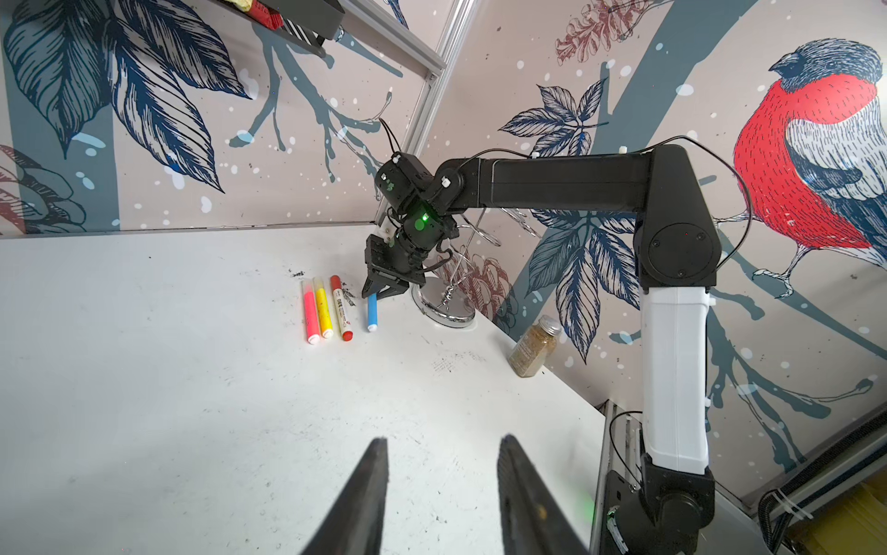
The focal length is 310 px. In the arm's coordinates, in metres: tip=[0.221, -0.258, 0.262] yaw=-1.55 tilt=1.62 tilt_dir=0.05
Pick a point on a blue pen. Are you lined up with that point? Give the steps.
Blue pen: at (371, 301)
Where the gripper would land, going straight down: below the picture
Gap right in the picture ≈ -0.037 m
Gap up in the picture ≈ 0.391 m
Picture right, in the arm's axes = (cos(yaw), sin(yaw)) = (cos(-1.55), sin(-1.55)) = (0.021, -1.000)
Picture up, in the arm's axes = (-sin(yaw), cos(yaw)) = (1.000, 0.021)
Move = gap right · picture right + gap up · picture up = -0.037 · (0.021, -1.000) + 0.391 · (1.000, 0.021) = (0.390, 0.045) m
New position = tip + move = (0.221, -0.258) + (0.390, 0.045) = (0.611, -0.213) m
Distance to move = √(0.390² + 0.045²) = 0.393 m
Lined up (within 0.02 m)? 0.393 ≥ 0.02, so no
